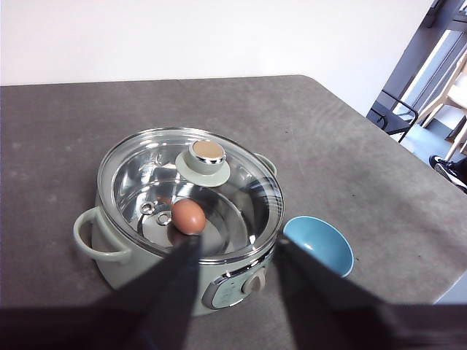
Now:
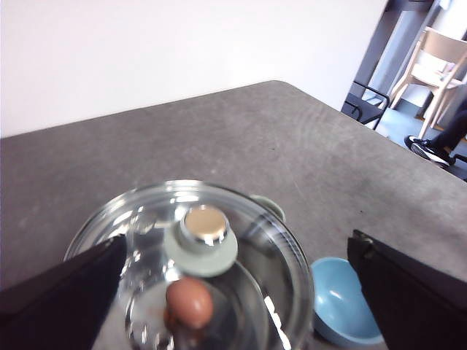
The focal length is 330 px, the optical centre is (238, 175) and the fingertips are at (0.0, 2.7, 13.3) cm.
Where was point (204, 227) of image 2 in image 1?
[207, 153]
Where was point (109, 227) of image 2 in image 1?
[140, 148]
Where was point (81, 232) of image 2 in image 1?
[119, 146]
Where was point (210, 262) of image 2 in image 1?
[206, 179]
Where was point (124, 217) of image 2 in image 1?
[152, 146]
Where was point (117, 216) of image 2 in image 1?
[147, 143]
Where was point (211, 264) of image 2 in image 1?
[207, 180]
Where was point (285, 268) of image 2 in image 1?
[265, 203]
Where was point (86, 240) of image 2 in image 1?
[122, 152]
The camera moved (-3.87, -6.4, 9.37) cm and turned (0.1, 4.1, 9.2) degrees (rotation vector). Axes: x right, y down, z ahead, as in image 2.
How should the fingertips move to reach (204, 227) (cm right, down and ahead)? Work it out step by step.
In image 1: (207, 153)
Lens distortion: small
Without the rotation = (207, 153) rotated by (-0.1, -4.1, -9.2) degrees = (180, 161)
Parallax in y = 161 - 227 = -66 px
Pixels from centre = 161 - 175 = -14 px
Depth = (focal length * move down - pixels from centre * move ahead) / parallax = (330 * (-6.4) - (-14) * 9.37) / (-66) = (-2112 - (-131.18)) / (-66) = -1980.82 / (-66) = 30.0 cm
Right of the camera = (x - centre x) * depth / focal length = (204 - 238) * 30.0 / 330 = -3.1 cm
Down from the camera = (y - centre y) * depth / focal length = (227 - 175) * 30.0 / 330 = 4.7 cm
From the fingertips = (right, down, depth) - fingertips = (-3.1, 4.7, 30.0) - (0.0, 2.7, 13.3) = (-3.1, 2.0, 16.7) cm
Between the fingers? no
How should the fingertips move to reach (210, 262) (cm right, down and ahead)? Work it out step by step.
In image 1: (206, 179)
Lens distortion: small
Without the rotation = (206, 179) rotated by (-0.1, -4.1, -9.2) degrees = (183, 187)
Parallax in y = 187 - 262 = -75 px
Pixels from centre = 187 - 175 = 12 px
Depth = (focal length * move down - pixels from centre * move ahead) / parallax = (330 * (-6.4) - 12 * 9.37) / (-75) = (-2112 - 112.44) / (-75) = -2224.44 / (-75) = 29.7 cm
Right of the camera = (x - centre x) * depth / focal length = (210 - 238) * 29.7 / 330 = -2.5 cm
Down from the camera = (y - centre y) * depth / focal length = (262 - 175) * 29.7 / 330 = 7.8 cm
From the fingertips = (right, down, depth) - fingertips = (-2.5, 7.8, 29.7) - (0.0, 2.7, 13.3) = (-2.5, 5.1, 16.4) cm
Between the fingers? no
